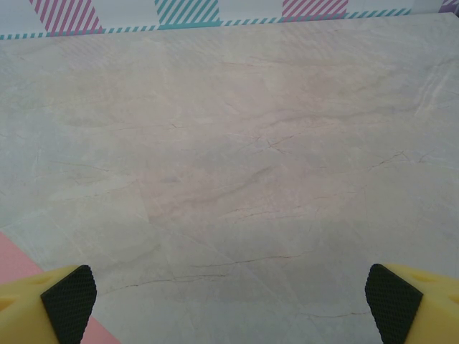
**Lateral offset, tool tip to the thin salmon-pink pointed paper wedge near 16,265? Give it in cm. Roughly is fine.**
Left by 14 cm.

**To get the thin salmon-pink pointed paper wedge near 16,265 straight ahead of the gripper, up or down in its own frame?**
Down.

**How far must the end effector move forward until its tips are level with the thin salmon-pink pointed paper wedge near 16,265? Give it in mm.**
66 mm.

